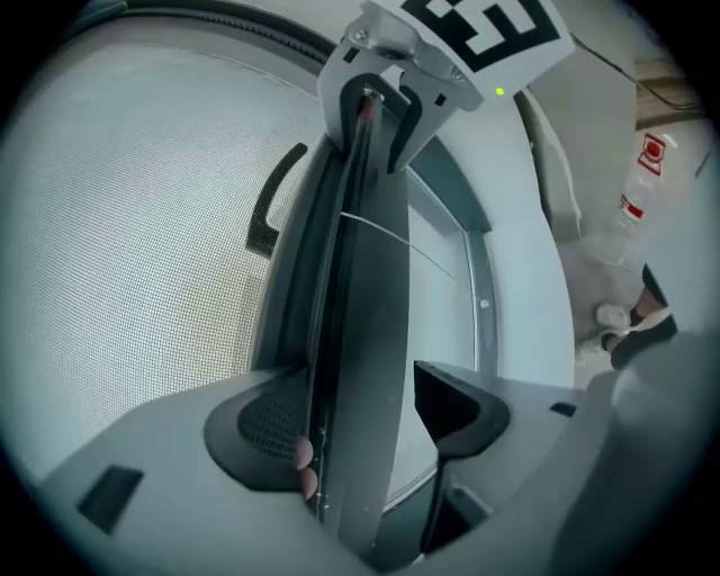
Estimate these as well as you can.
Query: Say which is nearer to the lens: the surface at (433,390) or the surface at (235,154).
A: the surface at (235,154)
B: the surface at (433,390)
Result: B
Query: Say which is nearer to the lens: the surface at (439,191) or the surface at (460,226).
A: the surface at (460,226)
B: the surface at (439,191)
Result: B
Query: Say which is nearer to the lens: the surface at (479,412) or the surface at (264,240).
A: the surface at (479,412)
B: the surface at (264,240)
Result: A
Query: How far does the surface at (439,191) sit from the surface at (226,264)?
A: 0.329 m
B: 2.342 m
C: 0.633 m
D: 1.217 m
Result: C
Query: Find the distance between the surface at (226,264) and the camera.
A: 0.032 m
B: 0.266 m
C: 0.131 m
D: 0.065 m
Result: C
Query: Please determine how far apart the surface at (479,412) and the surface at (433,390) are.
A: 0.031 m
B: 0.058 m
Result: A
